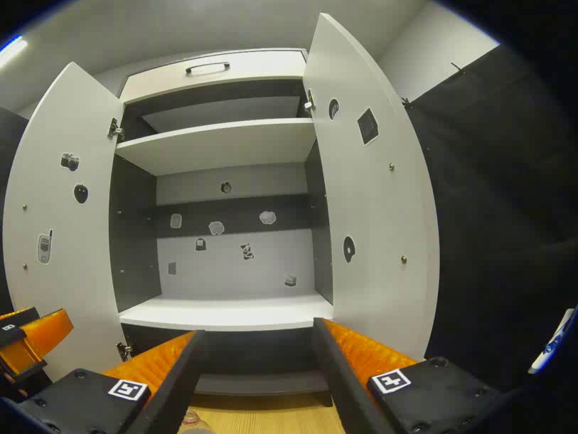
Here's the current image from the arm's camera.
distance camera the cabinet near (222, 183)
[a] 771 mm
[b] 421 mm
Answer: [a]
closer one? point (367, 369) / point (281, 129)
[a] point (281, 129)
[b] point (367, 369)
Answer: [b]
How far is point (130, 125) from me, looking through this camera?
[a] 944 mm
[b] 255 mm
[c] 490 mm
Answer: [c]
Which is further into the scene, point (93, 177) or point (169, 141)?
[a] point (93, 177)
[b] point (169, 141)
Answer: [b]
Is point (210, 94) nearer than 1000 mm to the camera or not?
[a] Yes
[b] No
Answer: [a]
